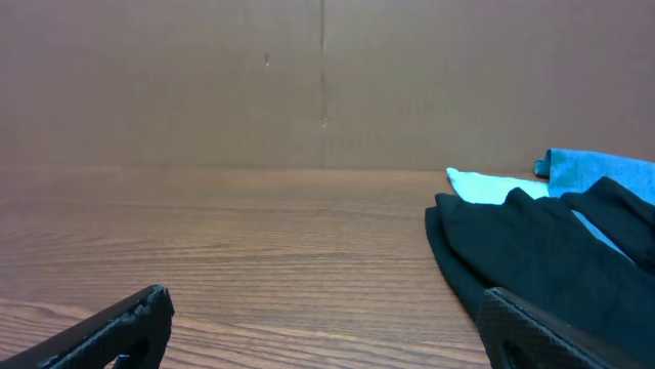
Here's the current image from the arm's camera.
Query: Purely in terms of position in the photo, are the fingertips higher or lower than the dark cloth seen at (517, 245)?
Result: lower
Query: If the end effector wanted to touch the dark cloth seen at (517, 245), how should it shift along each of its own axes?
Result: right: 21.0cm, down: 14.2cm, forward: 23.1cm
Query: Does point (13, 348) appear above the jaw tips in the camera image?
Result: nope
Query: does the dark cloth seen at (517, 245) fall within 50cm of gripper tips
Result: yep
